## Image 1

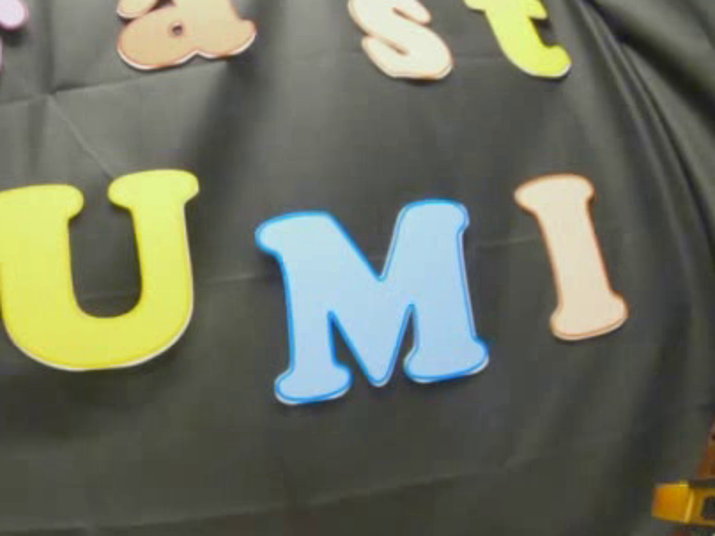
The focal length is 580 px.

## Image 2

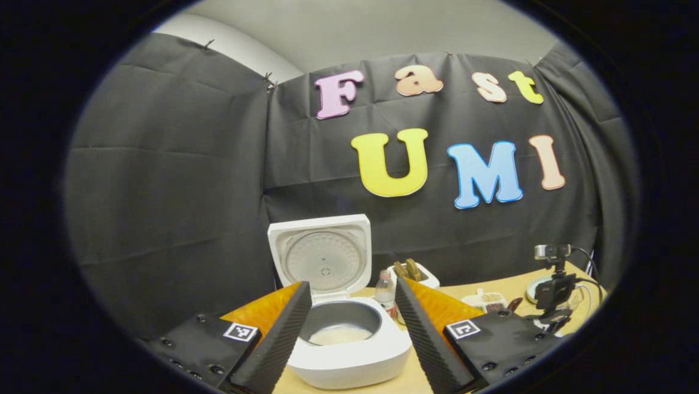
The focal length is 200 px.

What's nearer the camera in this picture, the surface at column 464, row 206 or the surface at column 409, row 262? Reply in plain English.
Closer: the surface at column 409, row 262

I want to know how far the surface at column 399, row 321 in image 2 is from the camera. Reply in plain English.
About 50.7 cm from the camera.

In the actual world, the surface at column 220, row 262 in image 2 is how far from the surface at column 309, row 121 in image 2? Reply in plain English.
I'd say 92.1 cm.

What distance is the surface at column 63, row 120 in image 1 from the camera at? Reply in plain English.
83.0 cm, roughly.

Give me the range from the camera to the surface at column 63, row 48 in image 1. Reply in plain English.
Approximately 86.4 cm.

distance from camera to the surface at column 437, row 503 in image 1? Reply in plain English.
About 88.2 cm.

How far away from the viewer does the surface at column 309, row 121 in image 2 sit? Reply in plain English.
Roughly 97.5 cm.

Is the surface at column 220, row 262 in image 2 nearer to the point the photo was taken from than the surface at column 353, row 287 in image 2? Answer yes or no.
No.

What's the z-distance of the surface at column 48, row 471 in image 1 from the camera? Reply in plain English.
About 70.5 cm from the camera.

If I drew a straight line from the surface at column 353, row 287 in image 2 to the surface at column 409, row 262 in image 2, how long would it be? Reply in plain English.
20.4 cm

